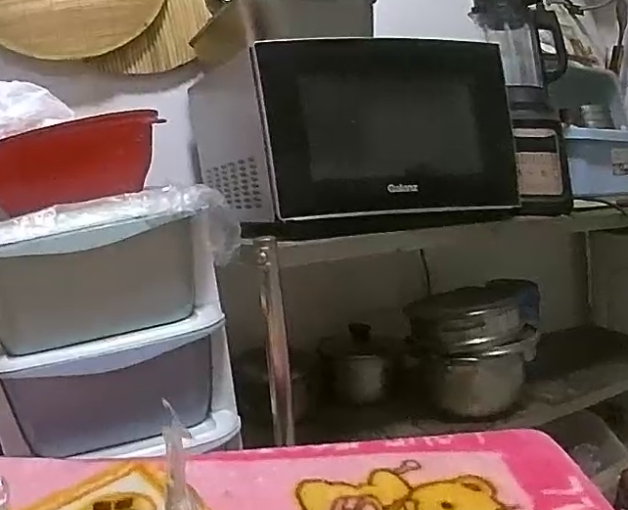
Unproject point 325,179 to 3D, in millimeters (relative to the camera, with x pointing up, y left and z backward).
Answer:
(106, -19, -851)

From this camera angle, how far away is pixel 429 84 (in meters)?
0.88

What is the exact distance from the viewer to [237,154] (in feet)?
3.09

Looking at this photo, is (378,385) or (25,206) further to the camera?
(378,385)

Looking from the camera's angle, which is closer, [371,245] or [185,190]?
[185,190]

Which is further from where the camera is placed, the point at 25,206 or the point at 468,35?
the point at 468,35

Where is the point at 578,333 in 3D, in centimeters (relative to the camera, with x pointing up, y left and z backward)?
(-17.1, -75.7, -157.7)

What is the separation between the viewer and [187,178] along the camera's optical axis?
114.6cm

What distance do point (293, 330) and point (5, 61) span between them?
782 millimetres

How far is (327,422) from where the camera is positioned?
106.2cm

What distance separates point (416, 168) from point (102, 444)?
60.8 centimetres

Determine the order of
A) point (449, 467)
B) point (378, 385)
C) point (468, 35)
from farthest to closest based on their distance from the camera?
point (468, 35) > point (378, 385) > point (449, 467)

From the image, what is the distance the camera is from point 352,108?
0.85 metres

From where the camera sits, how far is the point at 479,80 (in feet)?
2.93

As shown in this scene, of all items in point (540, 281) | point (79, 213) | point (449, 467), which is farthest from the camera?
point (540, 281)

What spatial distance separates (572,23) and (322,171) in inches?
50.86

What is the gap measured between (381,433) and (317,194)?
43.9cm

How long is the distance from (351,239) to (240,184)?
0.710 ft

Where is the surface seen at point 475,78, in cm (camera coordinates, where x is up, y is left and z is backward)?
(27.9, -26.2, -89.2)

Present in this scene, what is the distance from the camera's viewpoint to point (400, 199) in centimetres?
87.9

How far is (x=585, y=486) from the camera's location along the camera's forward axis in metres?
0.53

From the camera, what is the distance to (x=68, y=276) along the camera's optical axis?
718mm

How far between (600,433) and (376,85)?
0.91 meters
